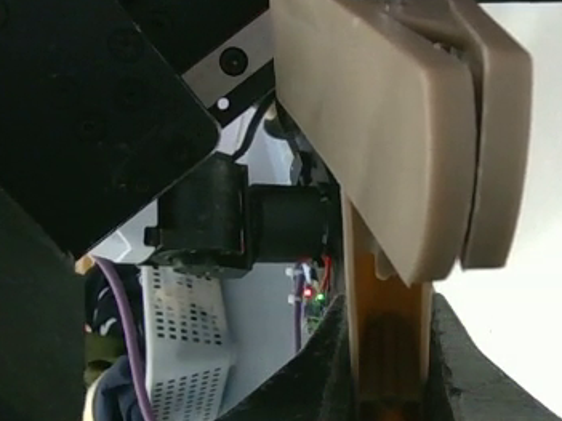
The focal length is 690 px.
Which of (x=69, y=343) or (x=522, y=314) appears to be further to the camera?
(x=522, y=314)

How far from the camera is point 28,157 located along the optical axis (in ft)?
0.458

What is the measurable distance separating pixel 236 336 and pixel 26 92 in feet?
2.425

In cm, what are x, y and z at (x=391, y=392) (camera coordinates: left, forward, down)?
(-1.6, 9.8, 2.6)

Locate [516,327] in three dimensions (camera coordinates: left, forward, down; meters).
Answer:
(-0.116, 0.325, 0.057)

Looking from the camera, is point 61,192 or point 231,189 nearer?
point 61,192

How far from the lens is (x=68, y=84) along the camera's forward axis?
0.454ft

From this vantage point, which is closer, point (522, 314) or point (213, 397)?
point (522, 314)

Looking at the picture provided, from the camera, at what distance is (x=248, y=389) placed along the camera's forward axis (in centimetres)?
79.9

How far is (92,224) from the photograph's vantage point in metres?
0.144

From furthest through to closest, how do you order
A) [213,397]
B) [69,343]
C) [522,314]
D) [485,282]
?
[213,397], [485,282], [522,314], [69,343]

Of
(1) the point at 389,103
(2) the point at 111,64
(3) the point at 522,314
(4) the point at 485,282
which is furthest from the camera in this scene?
(4) the point at 485,282

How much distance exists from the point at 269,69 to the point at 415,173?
0.285ft

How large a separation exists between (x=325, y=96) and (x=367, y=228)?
0.78 inches

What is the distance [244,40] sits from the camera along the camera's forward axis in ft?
0.496

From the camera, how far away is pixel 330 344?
109 millimetres

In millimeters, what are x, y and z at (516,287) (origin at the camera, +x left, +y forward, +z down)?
(-116, 326, 38)

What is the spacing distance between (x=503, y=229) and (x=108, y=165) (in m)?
0.090

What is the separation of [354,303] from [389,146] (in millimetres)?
28

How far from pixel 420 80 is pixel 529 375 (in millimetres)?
280

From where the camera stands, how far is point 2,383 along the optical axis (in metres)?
0.078

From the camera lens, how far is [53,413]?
8.4 cm

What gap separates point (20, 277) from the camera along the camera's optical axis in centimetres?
10.6
